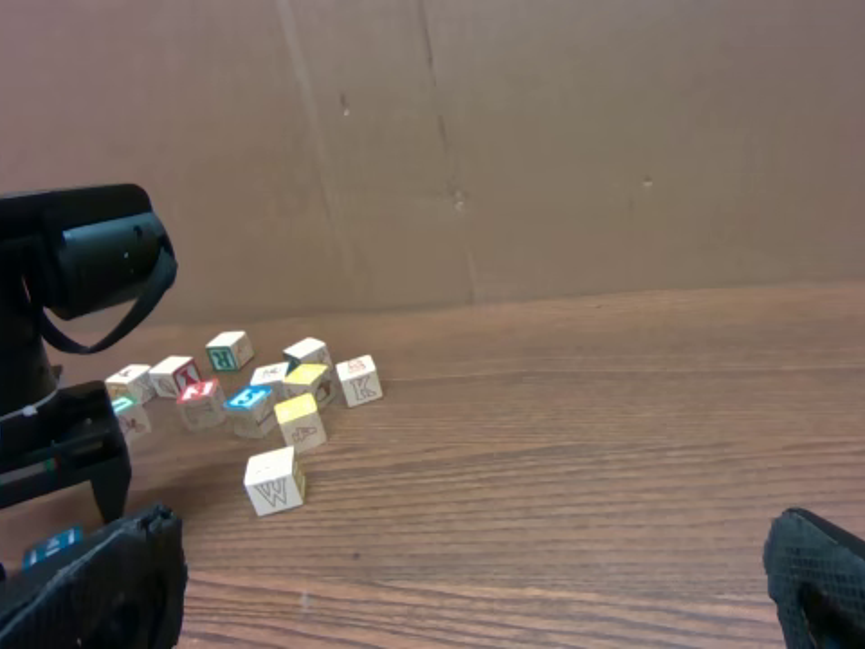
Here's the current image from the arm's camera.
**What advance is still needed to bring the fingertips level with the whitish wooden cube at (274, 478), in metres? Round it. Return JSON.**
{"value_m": 0.23}

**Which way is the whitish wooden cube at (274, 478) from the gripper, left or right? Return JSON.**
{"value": "left"}

